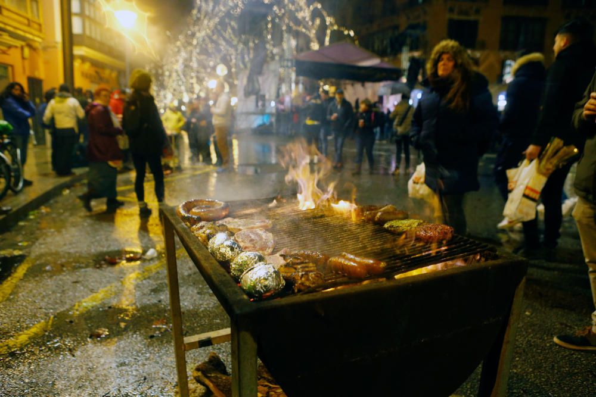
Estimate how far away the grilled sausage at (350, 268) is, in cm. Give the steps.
Edge pixels: (328, 260), (368, 275)
Physical span ≈ 18.7 cm
Span in pixels = √((368 - 328)² + (275 - 260)²) = 43 px
Focal length ≈ 390 px
Distance = focal length · physical span / span in pixels = 390 · 18.7 / 43 = 169.6 cm
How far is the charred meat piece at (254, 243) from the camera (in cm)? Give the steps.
Edge pixels: (234, 235), (275, 245)
Physical span ≈ 22.7 cm
Span in pixels = √((275 - 234)² + (245 - 235)²) = 42 px
Distance = focal length · physical span / span in pixels = 390 · 22.7 / 42 = 210.8 cm
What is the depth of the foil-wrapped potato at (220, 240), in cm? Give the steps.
Edge pixels: (228, 231), (209, 251)
Physical span ≈ 14.1 cm
Span in pixels = √((228 - 209)² + (251 - 231)²) = 28 px
Distance = focal length · physical span / span in pixels = 390 · 14.1 / 28 = 196.4 cm
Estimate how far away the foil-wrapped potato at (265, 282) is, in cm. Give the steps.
Edge pixels: (239, 281), (285, 281)
Physical span ≈ 17.9 cm
Span in pixels = 285 - 239 = 46 px
Distance = focal length · physical span / span in pixels = 390 · 17.9 / 46 = 151.8 cm
